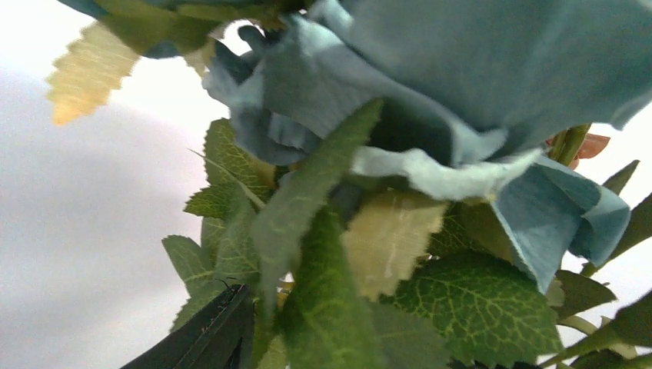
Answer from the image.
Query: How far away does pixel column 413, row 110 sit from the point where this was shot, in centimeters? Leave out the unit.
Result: 7.2
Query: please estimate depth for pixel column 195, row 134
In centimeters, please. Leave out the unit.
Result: 36.1
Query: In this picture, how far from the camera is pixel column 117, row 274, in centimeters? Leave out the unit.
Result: 33.1
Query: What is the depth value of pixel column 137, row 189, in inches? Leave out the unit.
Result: 12.7
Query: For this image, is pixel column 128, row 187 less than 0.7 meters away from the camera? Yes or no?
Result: yes
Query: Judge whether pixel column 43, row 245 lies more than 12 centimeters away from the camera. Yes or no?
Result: yes
